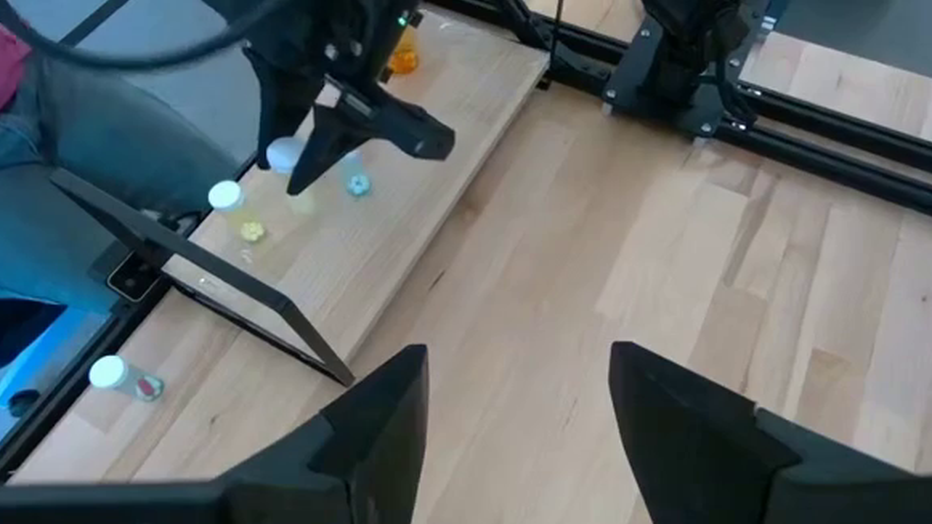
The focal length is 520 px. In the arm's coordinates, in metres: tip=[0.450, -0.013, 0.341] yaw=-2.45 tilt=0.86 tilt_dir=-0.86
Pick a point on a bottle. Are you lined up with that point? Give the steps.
Bottle: at (226, 196)
Where the gripper would land if it went straight down: (499, 517)
Offset right in the picture ≈ -0.221 m
Offset up in the picture ≈ 0.228 m
Picture right, in the arm's axes = (cos(yaw), sin(yaw)) = (cos(-2.45), sin(-2.45)) = (-0.770, -0.638)
Picture up, in the arm's axes = (-sin(yaw), cos(yaw)) = (0.638, -0.770)
Move = offset right × picture right + offset up × picture up = -0.221 × (-0.770, -0.638) + 0.228 × (0.638, -0.770) = (0.316, -0.035) m
New position = tip + move = (0.450, -0.013) + (0.316, -0.035) = (0.766, -0.048) m
Length of the move = √(0.316² + (-0.035)²) = 0.318 m
Lined up (within 0.02 m)? 0.318 ≥ 0.02, so no
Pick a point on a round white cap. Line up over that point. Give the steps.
Round white cap: at (287, 146)
Where the gripper would land if it went straight down: (499, 517)
Offset right in the picture ≈ -0.145 m
Offset up in the picture ≈ 0.216 m
Picture right, in the arm's axes = (cos(yaw), sin(yaw)) = (cos(-2.45), sin(-2.45)) = (-0.770, -0.638)
Picture up, in the arm's axes = (-sin(yaw), cos(yaw)) = (0.638, -0.770)
Move = offset right × picture right + offset up × picture up = -0.145 × (-0.770, -0.638) + 0.216 × (0.638, -0.770) = (0.249, -0.074) m
New position = tip + move = (0.450, -0.013) + (0.249, -0.074) = (0.699, -0.087) m
Length of the move = √(0.249² + (-0.074)²) = 0.260 m
Lined up already (within 0.02 m)? 0.260 ≥ 0.02, so no
